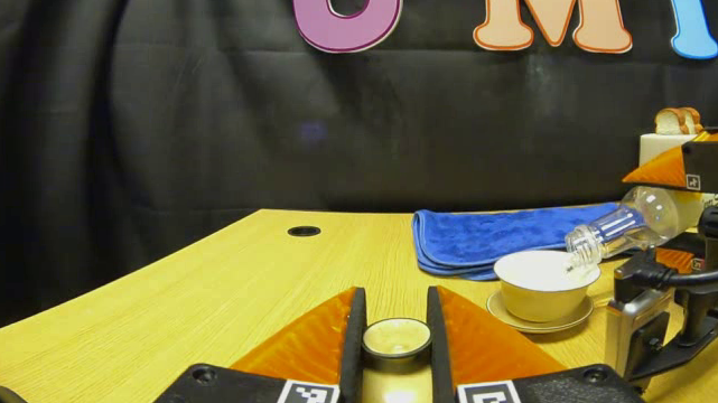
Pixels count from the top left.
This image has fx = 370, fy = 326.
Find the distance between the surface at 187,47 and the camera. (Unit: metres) 0.592 m, roughly.
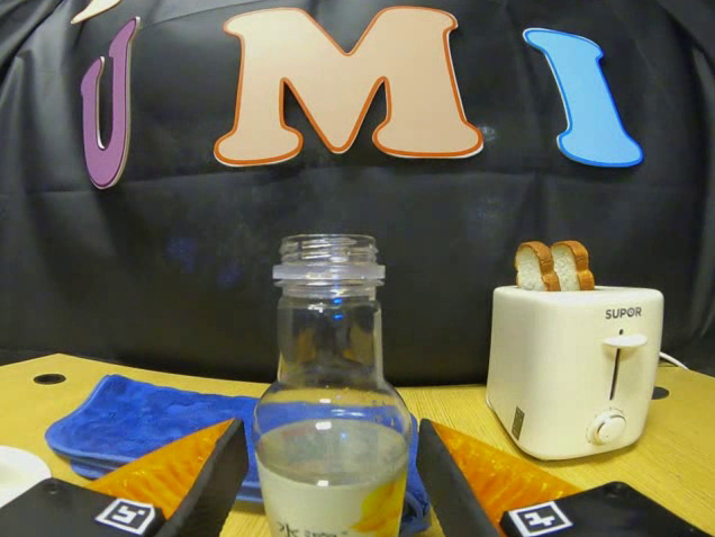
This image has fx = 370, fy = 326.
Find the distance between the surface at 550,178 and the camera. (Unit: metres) 0.429 m, roughly.
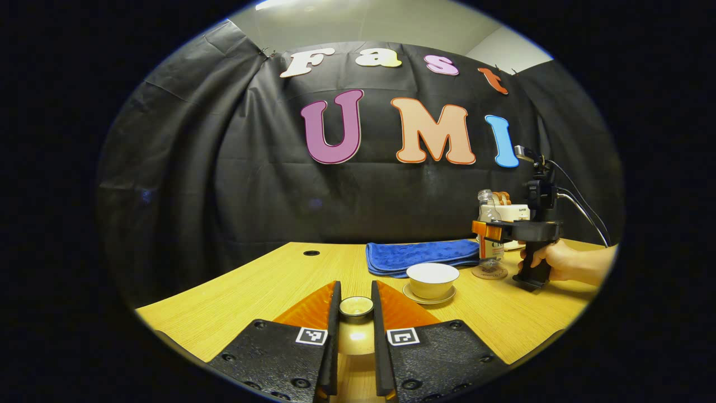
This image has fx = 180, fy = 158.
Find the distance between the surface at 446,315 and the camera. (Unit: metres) 0.184 m, roughly.
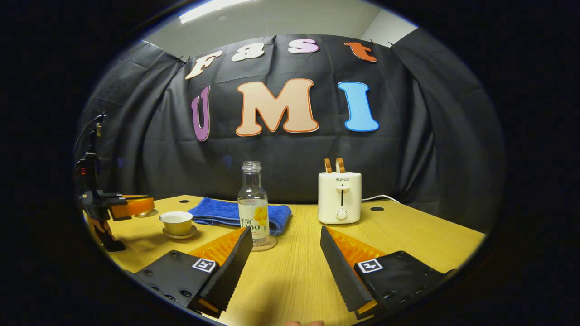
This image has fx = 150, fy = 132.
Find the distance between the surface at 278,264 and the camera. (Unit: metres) 0.199 m, roughly.
